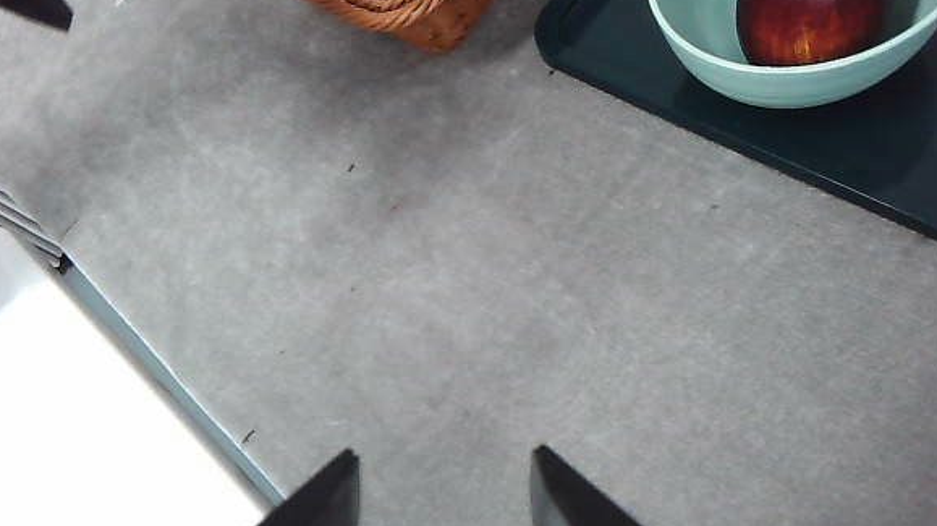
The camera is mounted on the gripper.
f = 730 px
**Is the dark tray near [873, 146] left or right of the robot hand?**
Right.

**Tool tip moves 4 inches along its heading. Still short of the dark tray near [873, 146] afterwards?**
Yes.

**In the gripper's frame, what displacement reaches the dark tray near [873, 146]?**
Right 7.0 inches, up 0.8 inches and forward 8.0 inches.

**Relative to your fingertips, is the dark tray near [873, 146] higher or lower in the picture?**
Higher.

